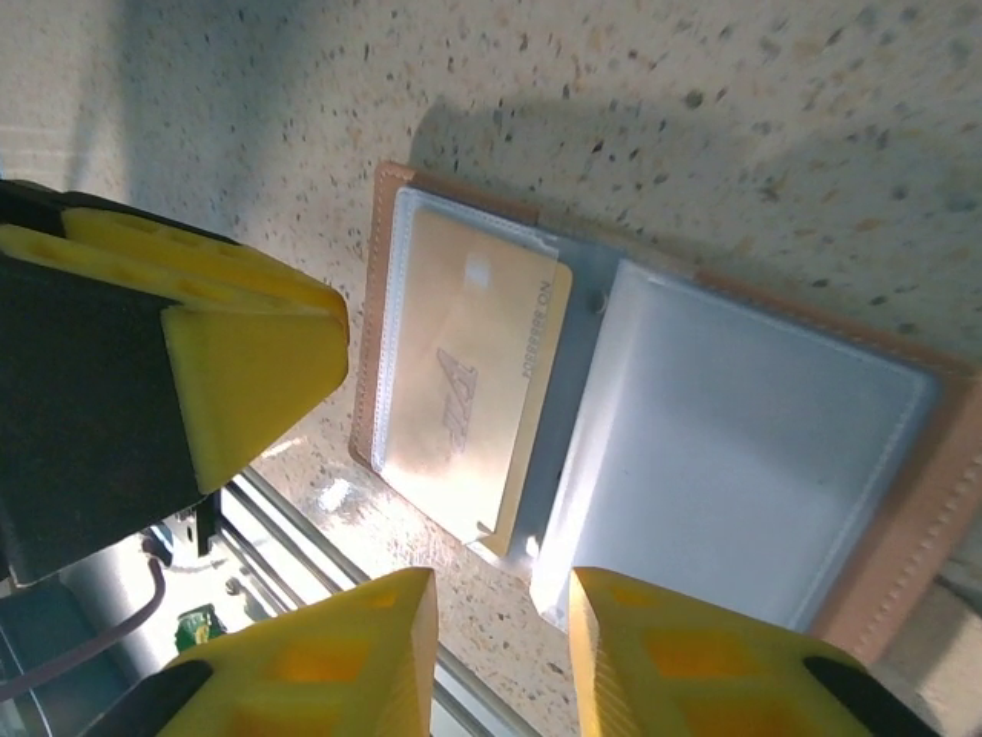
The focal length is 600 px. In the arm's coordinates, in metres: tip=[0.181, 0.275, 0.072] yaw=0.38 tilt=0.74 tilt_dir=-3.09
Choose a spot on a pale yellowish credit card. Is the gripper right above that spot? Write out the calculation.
Pale yellowish credit card: at (485, 298)
Spot straight below the gripper: (655, 488)
Gap right in the picture ≈ -0.047 m
Gap up in the picture ≈ 0.038 m
Picture right, in the arm's axes = (cos(yaw), sin(yaw)) = (cos(0.38), sin(0.38)) = (0.929, 0.371)
Picture up, in the arm's axes = (-sin(yaw), cos(yaw)) = (-0.371, 0.929)
Move = gap right * picture right + gap up * picture up = -0.047 * (0.929, 0.371) + 0.038 * (-0.371, 0.929) = (-0.058, 0.018) m
Goal = tip + move = (0.181, 0.275) + (-0.058, 0.018) = (0.123, 0.293) m
Length of the move = sqrt((-0.058)^2 + 0.018^2) = 0.061 m
Lined up (within 0.02 m)? 0.061 >= 0.02, so no
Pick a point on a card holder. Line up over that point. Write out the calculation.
Card holder: at (803, 495)
Spot straight below the gripper: (655, 488)
Gap right in the picture ≈ 0.029 m
Gap up in the picture ≈ 0.006 m
Picture right, in the arm's axes = (cos(yaw), sin(yaw)) = (cos(0.38), sin(0.38)) = (0.929, 0.371)
Picture up, in the arm's axes = (-sin(yaw), cos(yaw)) = (-0.371, 0.929)
Move = gap right * picture right + gap up * picture up = 0.029 * (0.929, 0.371) + 0.006 * (-0.371, 0.929) = (0.025, 0.016) m
Goal = tip + move = (0.181, 0.275) + (0.025, 0.016) = (0.206, 0.291) m
Length of the move = sqrt(0.025^2 + 0.016^2) = 0.030 m
Already lined up (within 0.02 m)? 0.030 >= 0.02, so no
